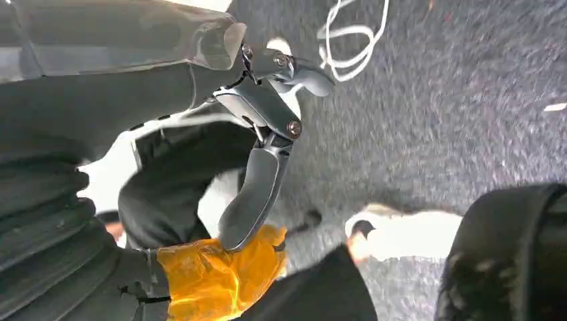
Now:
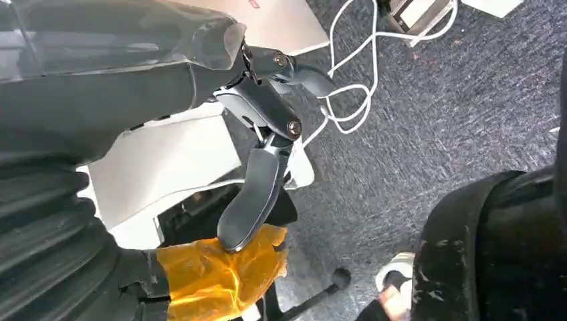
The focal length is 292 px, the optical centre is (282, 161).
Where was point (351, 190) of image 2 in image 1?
[336, 139]
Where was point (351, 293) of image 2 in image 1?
[319, 233]
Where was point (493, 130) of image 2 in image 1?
[490, 100]
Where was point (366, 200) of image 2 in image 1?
[349, 150]
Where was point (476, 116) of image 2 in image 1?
[476, 83]
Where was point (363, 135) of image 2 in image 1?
[358, 84]
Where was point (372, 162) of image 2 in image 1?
[362, 113]
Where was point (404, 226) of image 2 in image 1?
[381, 180]
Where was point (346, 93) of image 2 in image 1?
[347, 37]
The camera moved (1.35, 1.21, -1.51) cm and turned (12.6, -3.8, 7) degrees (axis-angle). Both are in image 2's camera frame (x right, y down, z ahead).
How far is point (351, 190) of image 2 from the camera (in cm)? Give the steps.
Same point in image 1: (336, 139)
Lens distortion: small
Without the rotation = (336, 139) rotated by (-12.6, 3.8, -7) degrees = (357, 196)
Disparity in x = 357 - 351 = 6 px, too small to triangulate
Depth by eye ≈ 82.3 cm
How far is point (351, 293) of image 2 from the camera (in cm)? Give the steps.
Same point in image 1: (319, 233)
Lens distortion: small
Without the rotation = (319, 233) rotated by (-12.6, 3.8, -7) degrees = (356, 301)
Disparity in y = 301 - 293 = 8 px, too small to triangulate
Depth by eye ≈ 91.7 cm
